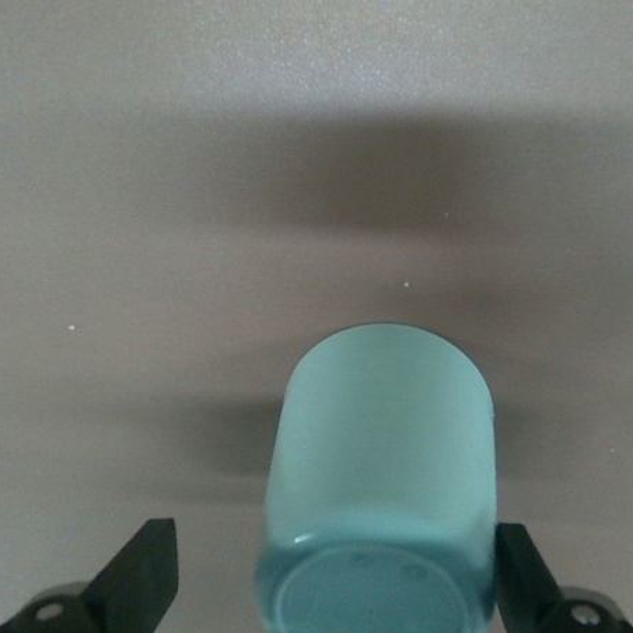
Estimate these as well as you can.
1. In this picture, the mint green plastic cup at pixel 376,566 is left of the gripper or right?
right
